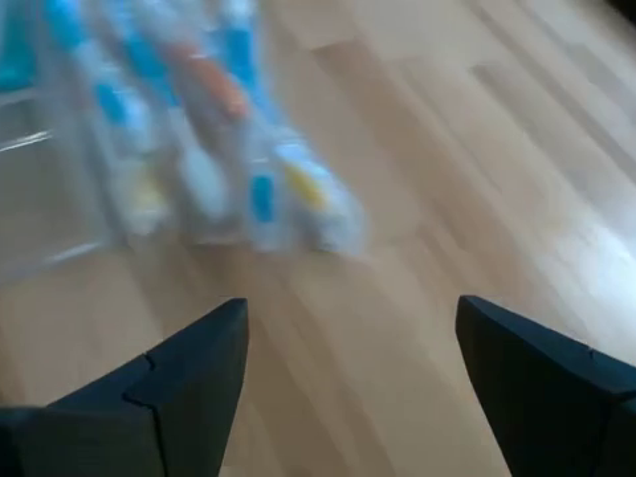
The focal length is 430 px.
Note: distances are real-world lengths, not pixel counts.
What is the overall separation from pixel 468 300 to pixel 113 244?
0.414 feet

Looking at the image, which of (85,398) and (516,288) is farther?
(516,288)

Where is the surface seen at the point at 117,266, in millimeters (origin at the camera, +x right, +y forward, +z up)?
(-73, 156, -10)

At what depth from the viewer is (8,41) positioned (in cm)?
17.9

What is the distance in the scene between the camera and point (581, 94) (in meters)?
0.276

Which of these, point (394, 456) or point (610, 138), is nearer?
point (394, 456)

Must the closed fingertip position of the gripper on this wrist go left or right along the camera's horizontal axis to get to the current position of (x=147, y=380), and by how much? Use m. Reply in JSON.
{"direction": "left", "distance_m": 0.036}

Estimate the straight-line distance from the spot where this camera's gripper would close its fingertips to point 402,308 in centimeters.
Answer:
7.0

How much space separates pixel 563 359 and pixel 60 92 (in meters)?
0.197

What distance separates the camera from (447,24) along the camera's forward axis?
278 millimetres

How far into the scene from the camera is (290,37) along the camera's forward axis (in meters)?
0.237

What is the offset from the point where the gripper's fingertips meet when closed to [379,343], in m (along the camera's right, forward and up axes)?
(0.013, 0.056, -0.022)

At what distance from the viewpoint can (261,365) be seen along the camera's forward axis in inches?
5.96

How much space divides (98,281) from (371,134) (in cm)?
14.0

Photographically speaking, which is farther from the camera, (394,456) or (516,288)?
(516,288)

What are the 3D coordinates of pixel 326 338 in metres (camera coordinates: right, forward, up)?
(0.003, 0.161, -0.037)

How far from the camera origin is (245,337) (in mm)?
100

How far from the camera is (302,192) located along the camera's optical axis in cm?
18.1

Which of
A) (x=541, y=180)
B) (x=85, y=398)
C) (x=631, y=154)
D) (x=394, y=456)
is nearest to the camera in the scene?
(x=85, y=398)

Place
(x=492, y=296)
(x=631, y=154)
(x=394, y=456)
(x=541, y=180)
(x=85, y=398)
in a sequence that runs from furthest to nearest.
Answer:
1. (x=631, y=154)
2. (x=541, y=180)
3. (x=492, y=296)
4. (x=394, y=456)
5. (x=85, y=398)

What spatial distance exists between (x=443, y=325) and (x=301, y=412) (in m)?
0.068

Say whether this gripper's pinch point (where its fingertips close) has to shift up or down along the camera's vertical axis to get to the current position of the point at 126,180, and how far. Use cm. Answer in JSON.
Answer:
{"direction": "up", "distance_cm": 4.0}

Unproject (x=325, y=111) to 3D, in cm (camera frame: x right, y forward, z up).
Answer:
(0.4, 21.6, 6.4)

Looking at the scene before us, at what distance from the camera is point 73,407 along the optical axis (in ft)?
0.181

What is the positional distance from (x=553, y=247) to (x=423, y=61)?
0.129 metres

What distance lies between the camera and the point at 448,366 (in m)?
0.166

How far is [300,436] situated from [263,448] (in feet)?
0.042
